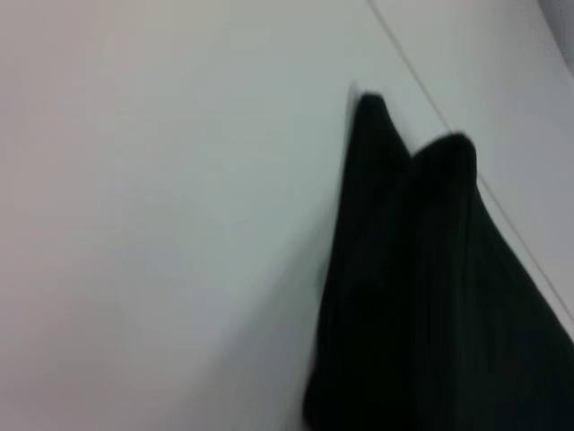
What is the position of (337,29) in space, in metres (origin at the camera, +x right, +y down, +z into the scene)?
(0.031, -0.103, 0.300)

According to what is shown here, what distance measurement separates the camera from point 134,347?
0.503 ft

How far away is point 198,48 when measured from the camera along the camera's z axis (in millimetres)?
207

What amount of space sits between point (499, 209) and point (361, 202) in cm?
20.9

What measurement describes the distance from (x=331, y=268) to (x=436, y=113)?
19.1 centimetres

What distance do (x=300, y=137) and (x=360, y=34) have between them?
108 mm

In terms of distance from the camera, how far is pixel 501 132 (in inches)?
19.48

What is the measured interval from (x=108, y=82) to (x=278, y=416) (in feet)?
0.408

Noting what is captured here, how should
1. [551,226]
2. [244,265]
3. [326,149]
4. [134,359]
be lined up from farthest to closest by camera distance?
[551,226]
[326,149]
[244,265]
[134,359]

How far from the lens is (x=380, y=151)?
0.294 meters

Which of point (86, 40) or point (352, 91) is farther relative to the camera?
point (352, 91)

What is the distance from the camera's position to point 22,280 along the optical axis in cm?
13.5

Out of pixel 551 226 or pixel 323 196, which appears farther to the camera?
pixel 551 226

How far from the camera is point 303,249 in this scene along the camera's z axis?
0.227m

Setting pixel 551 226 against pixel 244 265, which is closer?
pixel 244 265

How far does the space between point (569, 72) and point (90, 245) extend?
93.0cm

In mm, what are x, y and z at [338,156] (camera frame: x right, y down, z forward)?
(28, -30, 268)

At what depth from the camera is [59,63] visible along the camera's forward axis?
159 millimetres

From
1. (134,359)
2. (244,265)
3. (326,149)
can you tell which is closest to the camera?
(134,359)

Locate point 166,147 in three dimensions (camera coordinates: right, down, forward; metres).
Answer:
(-0.038, -0.024, 0.183)

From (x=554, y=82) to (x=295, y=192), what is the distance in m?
0.672

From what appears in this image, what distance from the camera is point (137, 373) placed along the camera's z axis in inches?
6.00

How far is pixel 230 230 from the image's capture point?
0.197 metres
